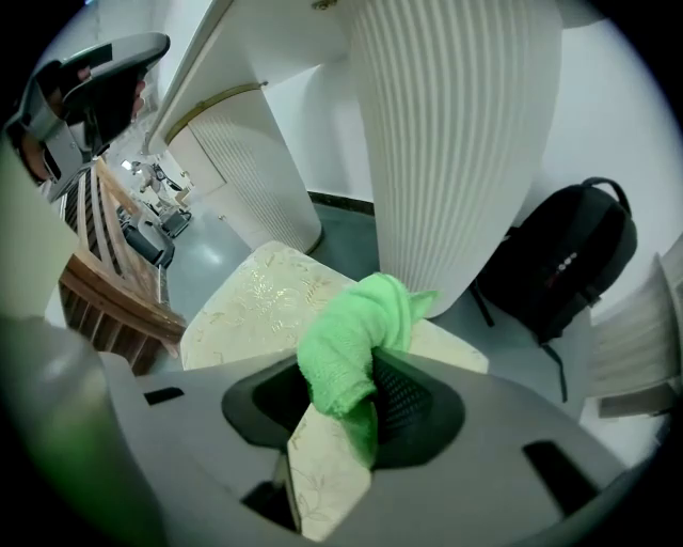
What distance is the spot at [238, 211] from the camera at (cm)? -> 52.3 cm
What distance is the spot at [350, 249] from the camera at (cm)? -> 77.8 cm
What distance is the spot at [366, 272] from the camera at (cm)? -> 69.6 cm
